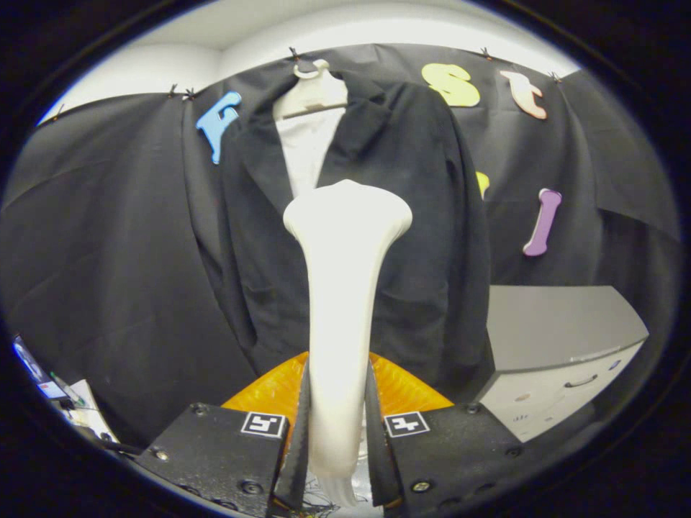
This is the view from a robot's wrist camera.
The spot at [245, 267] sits 39.7 centimetres from the camera.
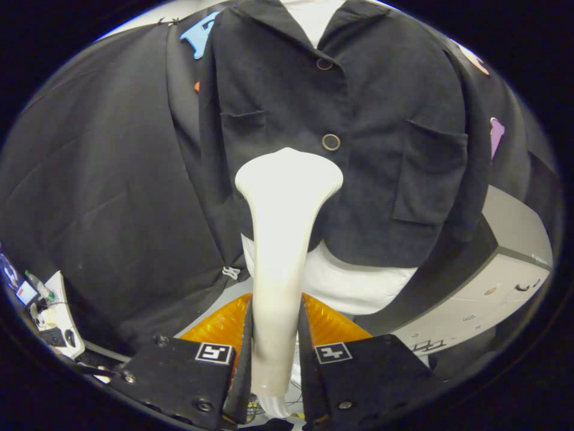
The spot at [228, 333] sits 7.7 centimetres from the camera.
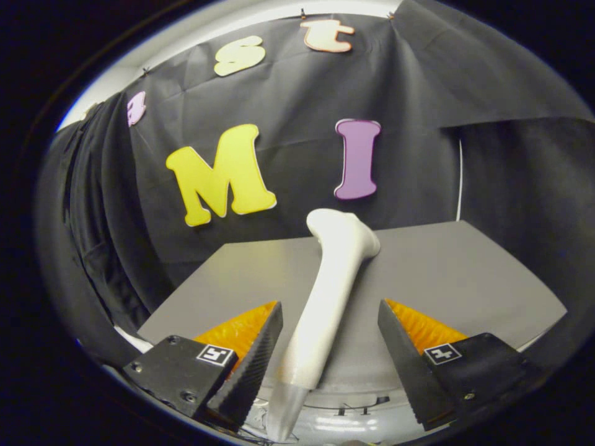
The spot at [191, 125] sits 54.7 centimetres from the camera.
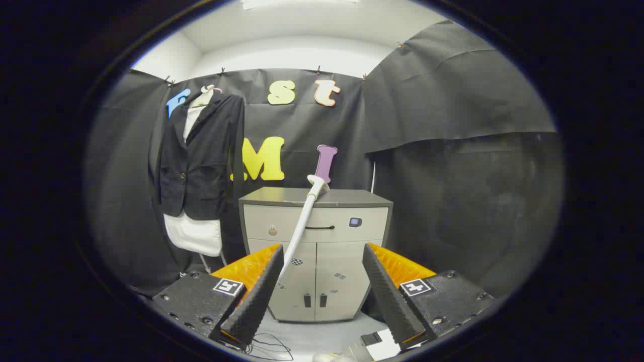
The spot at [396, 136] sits 67.0 centimetres from the camera.
